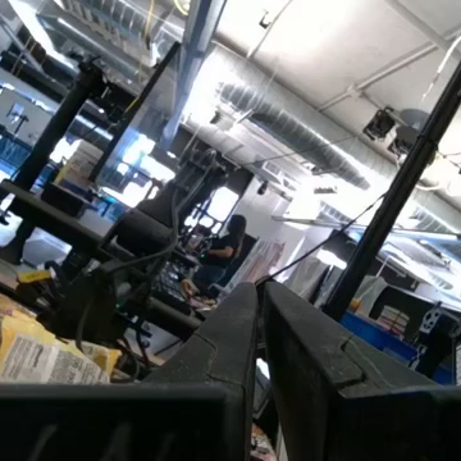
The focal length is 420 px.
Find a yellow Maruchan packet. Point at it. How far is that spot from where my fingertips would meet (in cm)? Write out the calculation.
Where the fingertips would meet: at (262, 307), depth: about 11.0 cm
Yellow Maruchan packet: at (36, 359), depth: about 36.8 cm
Forward = object depth - fingertip depth = 36.8 - 11.0 = 25.8 cm
Right of the fingertips: about -17.7 cm
Down from the fingertips: about 9.2 cm
Distance = sqrt(forward^2 + right^2 + down^2) = sqrt(25.8^2 + (-17.7)^2 + 9.2^2) = 32.6 cm
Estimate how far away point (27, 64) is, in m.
5.013
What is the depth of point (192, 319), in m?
1.199
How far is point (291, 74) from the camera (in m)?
4.362
